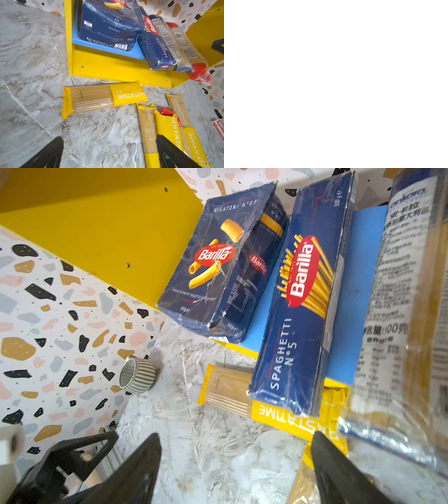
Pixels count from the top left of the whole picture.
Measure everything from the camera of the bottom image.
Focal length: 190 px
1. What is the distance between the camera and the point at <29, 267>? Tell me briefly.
Looks like 51.4 centimeters.
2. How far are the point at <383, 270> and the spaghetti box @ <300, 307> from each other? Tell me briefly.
The distance is about 8.0 centimeters.
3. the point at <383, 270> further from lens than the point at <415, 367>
Yep.
